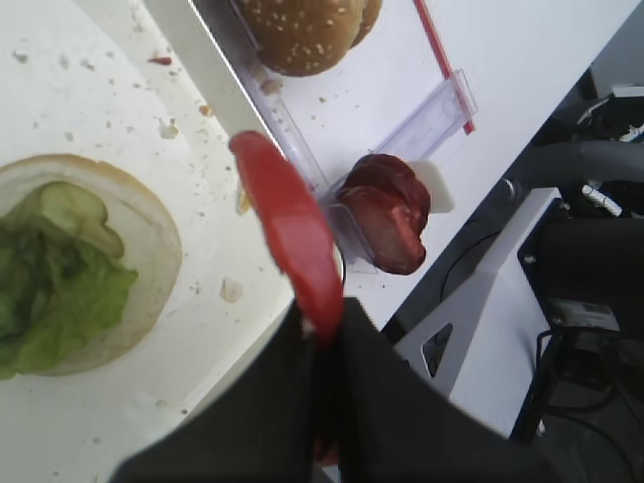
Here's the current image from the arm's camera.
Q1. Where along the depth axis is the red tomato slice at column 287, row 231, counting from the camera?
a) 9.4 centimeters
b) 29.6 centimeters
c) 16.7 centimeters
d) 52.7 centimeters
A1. a

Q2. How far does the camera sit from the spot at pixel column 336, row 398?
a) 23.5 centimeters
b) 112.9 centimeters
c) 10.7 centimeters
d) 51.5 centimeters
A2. c

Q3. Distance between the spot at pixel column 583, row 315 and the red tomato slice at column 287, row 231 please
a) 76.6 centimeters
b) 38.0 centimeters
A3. b

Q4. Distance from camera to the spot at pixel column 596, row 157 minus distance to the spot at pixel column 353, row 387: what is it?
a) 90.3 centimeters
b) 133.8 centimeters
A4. a

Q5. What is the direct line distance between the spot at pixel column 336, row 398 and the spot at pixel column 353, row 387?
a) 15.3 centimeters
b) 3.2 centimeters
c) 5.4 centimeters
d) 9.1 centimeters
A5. b

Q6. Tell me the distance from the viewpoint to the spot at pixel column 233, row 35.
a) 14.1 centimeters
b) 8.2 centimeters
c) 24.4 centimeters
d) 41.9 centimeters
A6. c

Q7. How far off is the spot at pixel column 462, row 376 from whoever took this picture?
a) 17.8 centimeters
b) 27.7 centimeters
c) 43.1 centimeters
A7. c

